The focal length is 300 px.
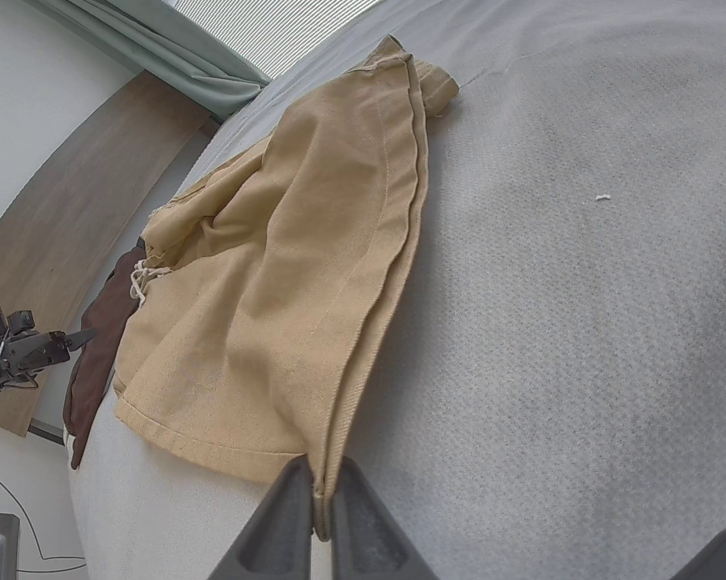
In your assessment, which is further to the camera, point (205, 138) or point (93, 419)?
point (205, 138)

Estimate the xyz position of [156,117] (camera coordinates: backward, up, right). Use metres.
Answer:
(-0.973, 0.757, -0.852)

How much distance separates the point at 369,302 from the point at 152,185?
1236 mm

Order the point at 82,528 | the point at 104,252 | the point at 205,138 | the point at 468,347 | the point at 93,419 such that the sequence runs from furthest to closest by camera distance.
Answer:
the point at 205,138, the point at 104,252, the point at 93,419, the point at 82,528, the point at 468,347

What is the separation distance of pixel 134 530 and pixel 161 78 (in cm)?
147.5

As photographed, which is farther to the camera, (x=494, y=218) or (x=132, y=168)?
(x=132, y=168)

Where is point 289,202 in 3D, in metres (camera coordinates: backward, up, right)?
(-0.144, 0.044, -0.036)

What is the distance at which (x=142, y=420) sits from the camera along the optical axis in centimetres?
13.8

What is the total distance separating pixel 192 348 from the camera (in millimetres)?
161

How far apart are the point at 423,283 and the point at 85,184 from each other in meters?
1.219

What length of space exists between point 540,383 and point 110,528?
0.338 metres

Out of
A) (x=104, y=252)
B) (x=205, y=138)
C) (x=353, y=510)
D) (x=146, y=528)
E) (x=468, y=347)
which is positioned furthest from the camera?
(x=205, y=138)

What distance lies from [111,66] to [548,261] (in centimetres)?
165.7

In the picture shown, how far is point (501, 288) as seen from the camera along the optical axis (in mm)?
92

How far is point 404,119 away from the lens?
0.136 m

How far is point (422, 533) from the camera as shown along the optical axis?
0.066 m

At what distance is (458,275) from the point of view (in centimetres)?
10.4

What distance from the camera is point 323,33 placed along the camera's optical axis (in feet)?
3.084

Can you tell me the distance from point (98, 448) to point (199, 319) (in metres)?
0.318

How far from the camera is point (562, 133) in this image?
0.102 m

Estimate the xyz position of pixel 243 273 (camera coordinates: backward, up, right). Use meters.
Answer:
(-0.184, 0.011, -0.078)

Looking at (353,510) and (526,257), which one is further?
(526,257)

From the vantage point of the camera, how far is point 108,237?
0.784 meters
